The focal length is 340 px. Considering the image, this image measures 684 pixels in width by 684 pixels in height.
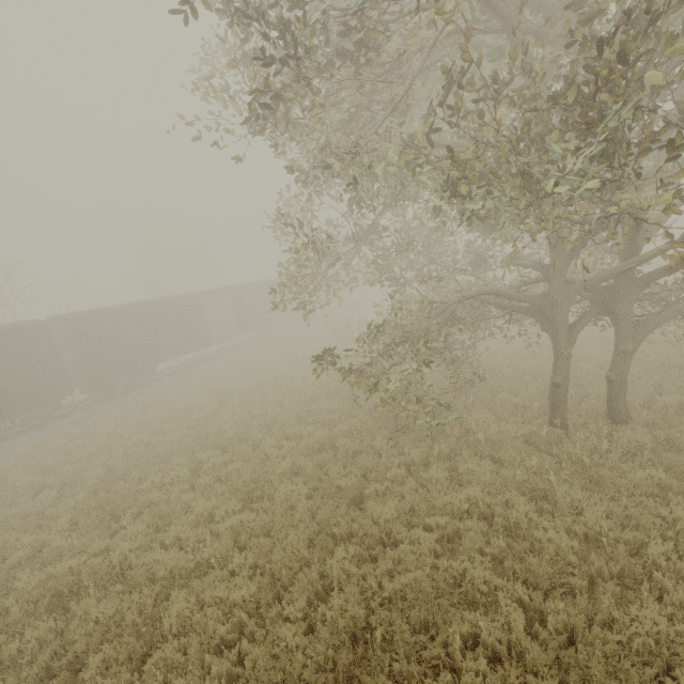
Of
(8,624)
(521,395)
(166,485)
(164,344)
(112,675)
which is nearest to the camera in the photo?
(112,675)

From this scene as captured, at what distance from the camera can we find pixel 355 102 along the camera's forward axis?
22.7ft

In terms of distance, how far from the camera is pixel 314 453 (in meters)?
10.2

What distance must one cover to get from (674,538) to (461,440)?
159 inches

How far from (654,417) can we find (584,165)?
27.0ft

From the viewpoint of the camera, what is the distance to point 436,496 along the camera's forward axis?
267 inches

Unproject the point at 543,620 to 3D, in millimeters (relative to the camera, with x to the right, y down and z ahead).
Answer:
(2819, 3895, 4785)

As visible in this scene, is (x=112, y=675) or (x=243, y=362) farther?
(x=243, y=362)

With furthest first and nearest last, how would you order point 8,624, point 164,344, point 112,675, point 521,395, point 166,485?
point 164,344 > point 521,395 > point 166,485 > point 8,624 > point 112,675

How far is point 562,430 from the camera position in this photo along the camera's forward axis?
877cm

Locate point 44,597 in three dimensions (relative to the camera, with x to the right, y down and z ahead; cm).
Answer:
(-558, 480, 641)

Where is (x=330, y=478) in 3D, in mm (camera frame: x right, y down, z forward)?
(-285, 3465, 8695)

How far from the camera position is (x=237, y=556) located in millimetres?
6836

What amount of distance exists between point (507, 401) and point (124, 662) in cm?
1047

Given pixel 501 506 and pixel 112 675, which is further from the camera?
pixel 501 506

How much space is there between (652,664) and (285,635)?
15.0 ft

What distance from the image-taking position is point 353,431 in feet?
35.2

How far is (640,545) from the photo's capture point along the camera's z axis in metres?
5.51

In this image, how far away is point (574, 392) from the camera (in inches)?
407

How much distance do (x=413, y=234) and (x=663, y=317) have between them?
651 cm

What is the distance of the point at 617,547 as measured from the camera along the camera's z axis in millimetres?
5684

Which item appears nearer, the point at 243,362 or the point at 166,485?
the point at 166,485
